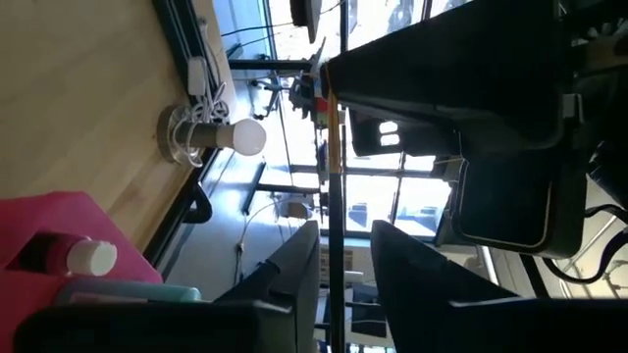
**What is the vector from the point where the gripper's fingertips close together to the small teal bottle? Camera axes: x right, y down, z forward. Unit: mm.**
[-249, 97, 210]

